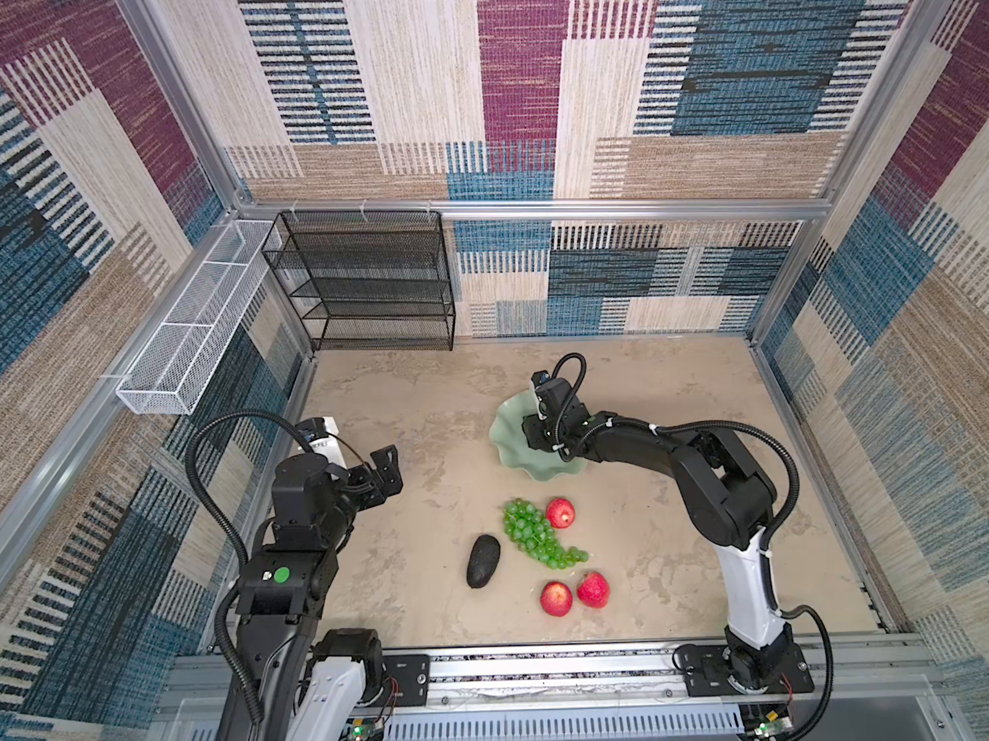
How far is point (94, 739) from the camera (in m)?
0.624
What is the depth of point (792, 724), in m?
0.706
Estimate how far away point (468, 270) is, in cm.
111.9
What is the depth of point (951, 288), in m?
0.706
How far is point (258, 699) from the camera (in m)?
0.423
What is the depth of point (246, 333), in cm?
100.0
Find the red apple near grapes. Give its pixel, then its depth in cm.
(560, 512), 88.0 cm
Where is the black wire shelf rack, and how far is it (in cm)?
(356, 280), 112.2 cm
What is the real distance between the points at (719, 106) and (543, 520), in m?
0.810
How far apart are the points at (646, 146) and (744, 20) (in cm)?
22.4
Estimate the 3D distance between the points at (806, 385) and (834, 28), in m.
0.676
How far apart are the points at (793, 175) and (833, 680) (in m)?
0.905
